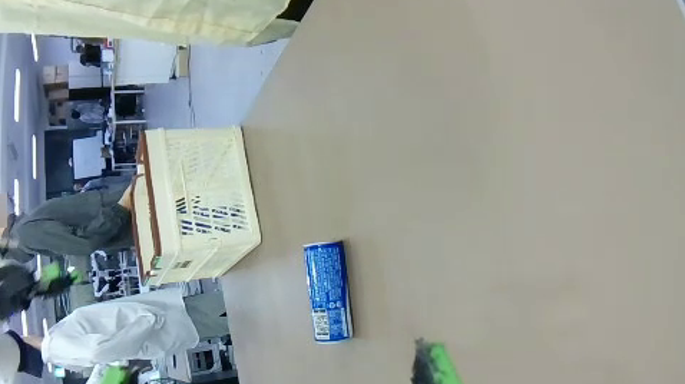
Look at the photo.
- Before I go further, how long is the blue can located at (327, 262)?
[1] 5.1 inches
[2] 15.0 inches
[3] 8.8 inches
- 1
